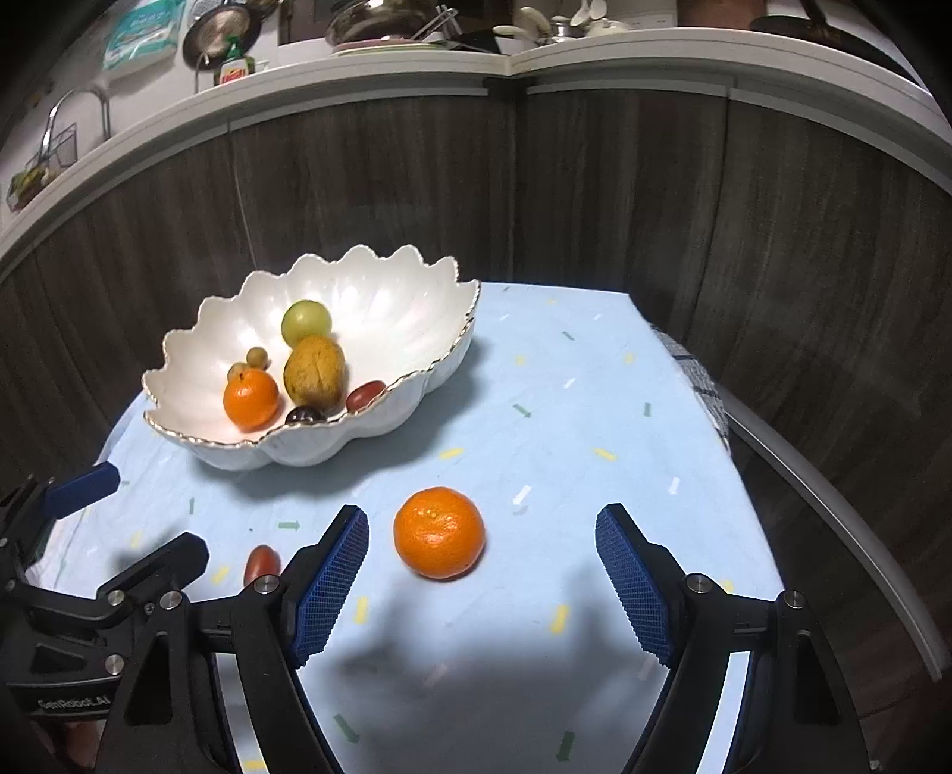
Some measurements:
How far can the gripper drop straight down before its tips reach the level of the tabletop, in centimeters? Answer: 6.1cm
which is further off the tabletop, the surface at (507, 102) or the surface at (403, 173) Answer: The surface at (507, 102)
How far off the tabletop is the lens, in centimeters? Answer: 17.4cm
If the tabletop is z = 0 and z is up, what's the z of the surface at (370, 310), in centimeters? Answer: 1.8cm
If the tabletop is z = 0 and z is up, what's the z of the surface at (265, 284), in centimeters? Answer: 6.4cm
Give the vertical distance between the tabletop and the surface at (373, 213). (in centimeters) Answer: 7.7cm
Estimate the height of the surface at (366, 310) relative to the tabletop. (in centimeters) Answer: 1.9cm
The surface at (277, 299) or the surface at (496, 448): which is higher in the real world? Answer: The surface at (277, 299)
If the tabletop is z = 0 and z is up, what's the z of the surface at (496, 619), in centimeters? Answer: 0.0cm
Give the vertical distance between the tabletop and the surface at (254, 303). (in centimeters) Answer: 5.2cm
